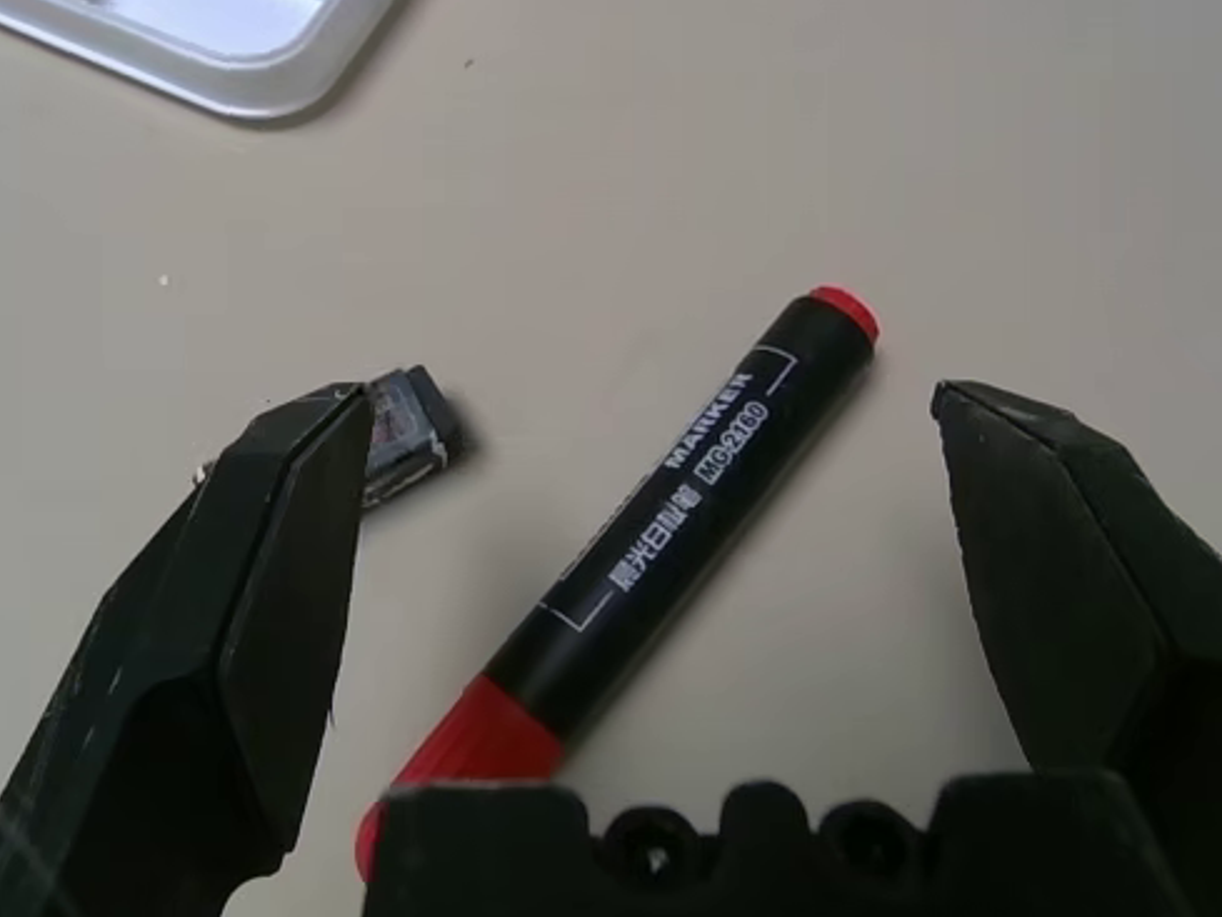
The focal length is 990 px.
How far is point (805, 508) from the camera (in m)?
0.169
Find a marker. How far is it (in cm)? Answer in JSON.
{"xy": [548, 680], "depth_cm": 14.6}
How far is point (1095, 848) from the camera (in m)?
0.058
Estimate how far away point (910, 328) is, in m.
0.183
